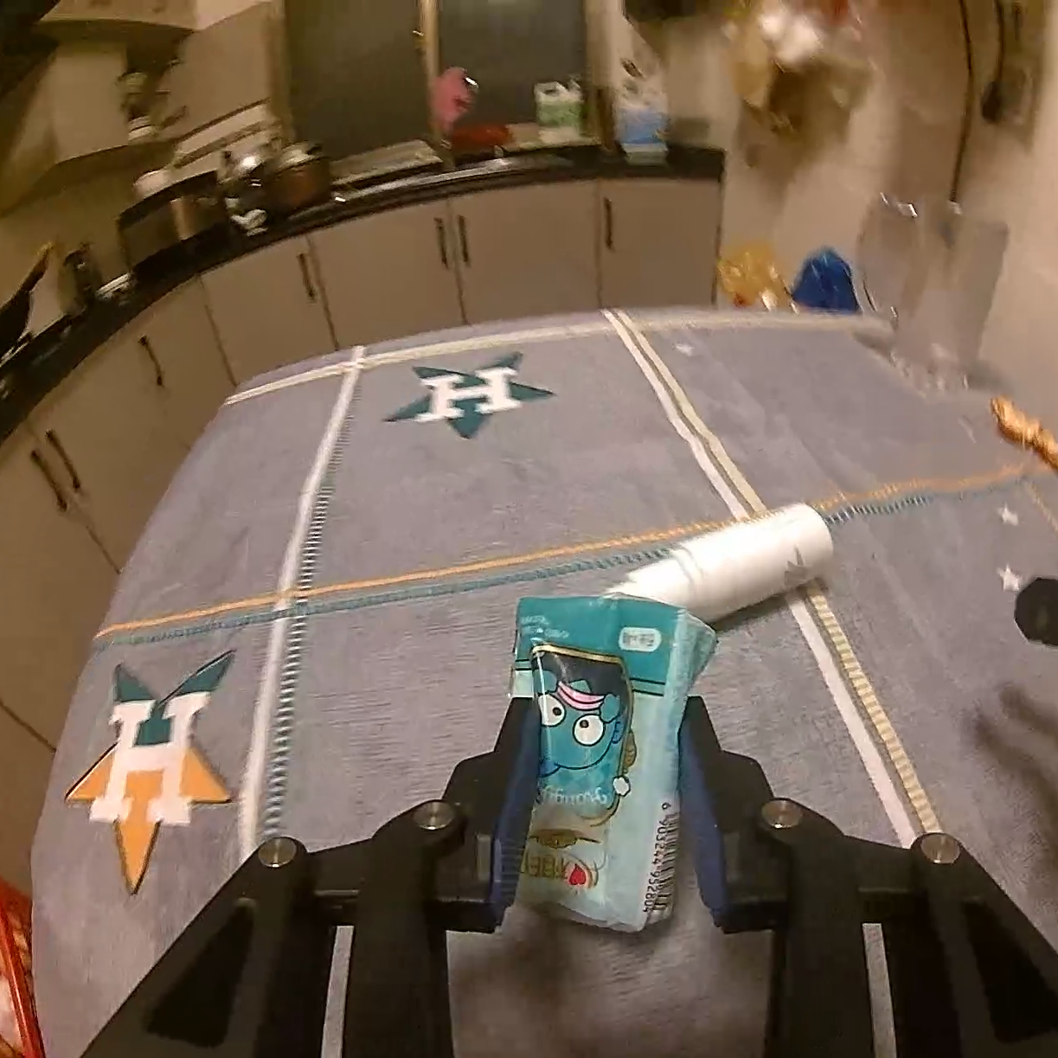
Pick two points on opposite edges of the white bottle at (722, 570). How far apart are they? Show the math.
Physical size ≈ 3.0 cm
Opposite edges: (708, 533), (738, 611)
Size in pixels = √((738 − 708)² + (611 − 533)²) = 84 px
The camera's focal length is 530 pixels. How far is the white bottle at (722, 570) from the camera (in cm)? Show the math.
Distance from the camera = focal length × physical size / size in pixels = 530 × 3.0 / 84 = 18.9 cm
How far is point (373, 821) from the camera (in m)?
0.140
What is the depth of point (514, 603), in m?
0.201
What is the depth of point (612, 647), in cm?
11.5
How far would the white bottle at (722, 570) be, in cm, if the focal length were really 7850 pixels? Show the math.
Distance from the camera = focal length × physical size / size in pixels = 7850 × 3.0 / 84 = 280.4 cm
